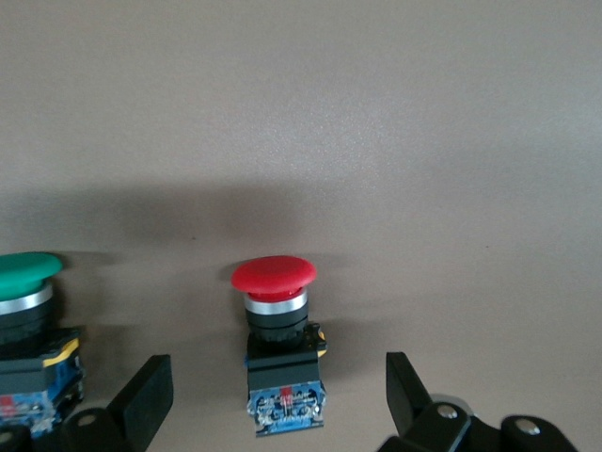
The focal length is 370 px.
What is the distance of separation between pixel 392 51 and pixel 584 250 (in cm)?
15.7

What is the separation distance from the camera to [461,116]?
0.187 metres

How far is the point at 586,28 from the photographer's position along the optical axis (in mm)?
189

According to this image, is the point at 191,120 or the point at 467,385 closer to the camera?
the point at 191,120

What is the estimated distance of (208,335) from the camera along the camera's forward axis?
0.615 ft

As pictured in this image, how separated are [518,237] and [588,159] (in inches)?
2.27

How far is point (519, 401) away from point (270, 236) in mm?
178

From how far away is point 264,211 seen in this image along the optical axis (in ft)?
0.597

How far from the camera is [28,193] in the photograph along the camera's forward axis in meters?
0.167

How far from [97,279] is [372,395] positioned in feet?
0.516

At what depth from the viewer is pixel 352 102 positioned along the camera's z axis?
180mm

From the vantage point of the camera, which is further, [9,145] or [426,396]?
[9,145]

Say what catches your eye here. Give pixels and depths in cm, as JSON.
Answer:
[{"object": "green-capped button", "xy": [23, 312], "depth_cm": 15.5}]

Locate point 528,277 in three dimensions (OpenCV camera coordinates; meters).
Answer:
(0.127, 0.028, 0.204)

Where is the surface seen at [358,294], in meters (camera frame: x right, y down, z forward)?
(0.030, 0.036, 0.194)

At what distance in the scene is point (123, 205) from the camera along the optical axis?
0.173 meters

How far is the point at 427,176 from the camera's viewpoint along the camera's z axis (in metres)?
0.189

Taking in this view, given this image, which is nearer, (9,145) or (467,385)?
(9,145)
